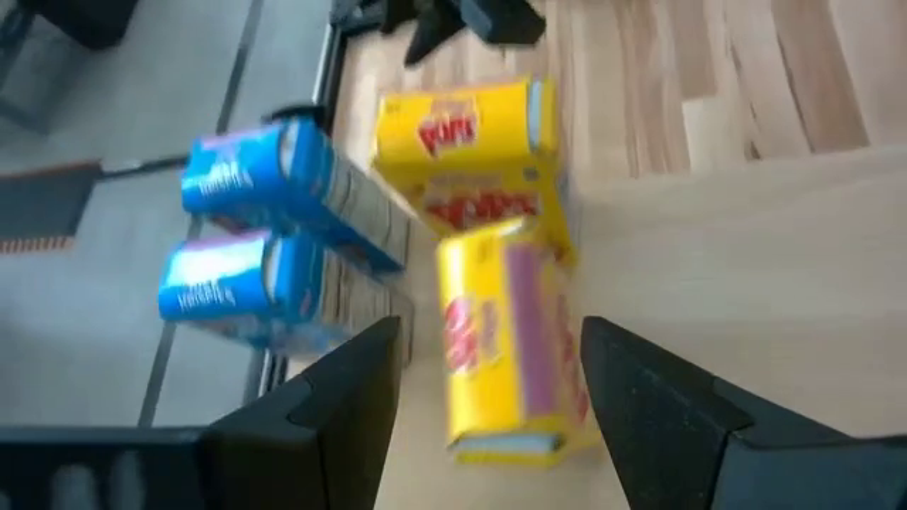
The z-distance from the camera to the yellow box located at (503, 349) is sixteen centimetres.
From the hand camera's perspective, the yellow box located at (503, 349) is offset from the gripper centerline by three centimetres down.
